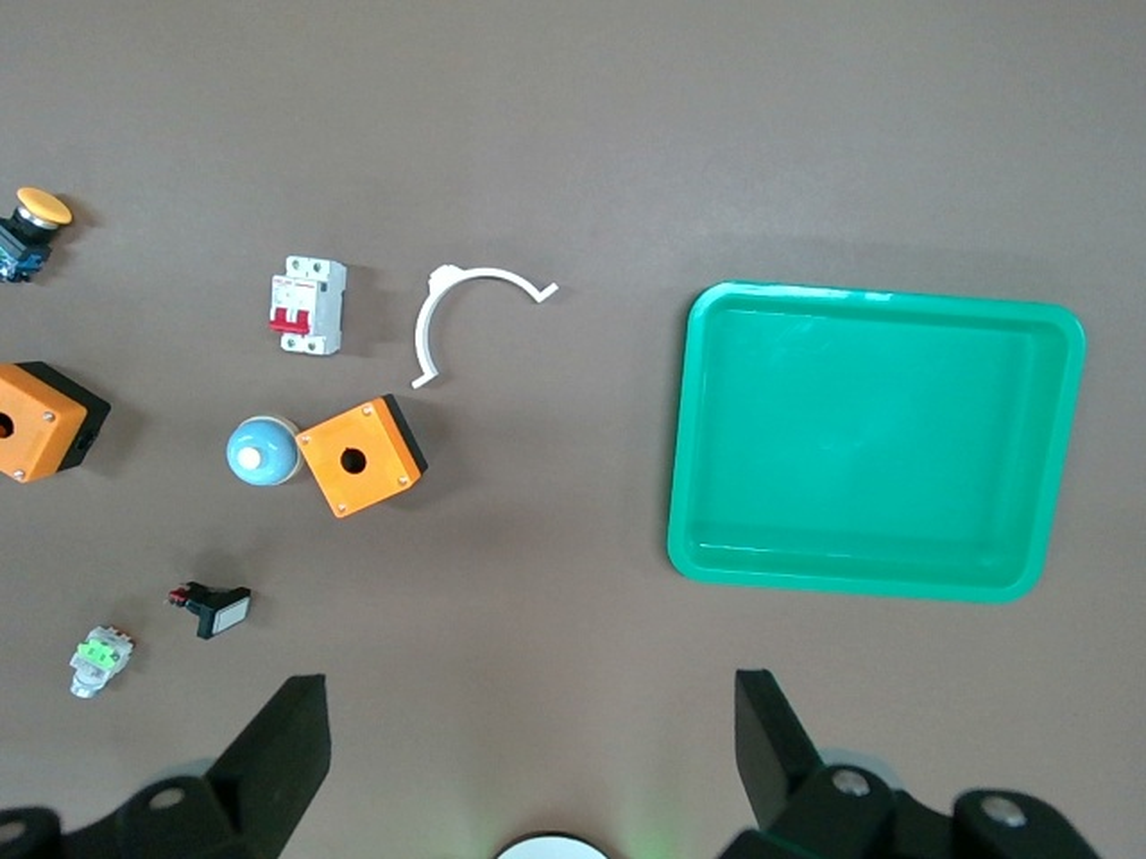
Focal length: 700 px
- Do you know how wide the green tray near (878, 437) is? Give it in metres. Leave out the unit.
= 0.329
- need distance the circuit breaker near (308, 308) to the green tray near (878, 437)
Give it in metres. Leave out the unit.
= 0.496
